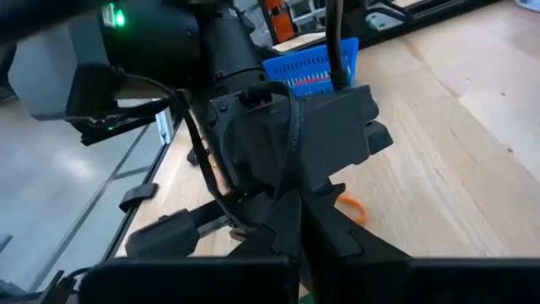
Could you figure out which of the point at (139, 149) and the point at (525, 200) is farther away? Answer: the point at (139, 149)
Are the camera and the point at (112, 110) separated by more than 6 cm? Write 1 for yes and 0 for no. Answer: 1
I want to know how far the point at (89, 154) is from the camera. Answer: 262.4 cm
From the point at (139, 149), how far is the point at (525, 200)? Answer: 253.7 cm
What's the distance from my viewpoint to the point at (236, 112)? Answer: 15.0 cm
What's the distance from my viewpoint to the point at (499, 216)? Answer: 19.7 cm
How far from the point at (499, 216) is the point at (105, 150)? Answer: 295.1 cm
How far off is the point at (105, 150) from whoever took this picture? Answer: 257.5 cm
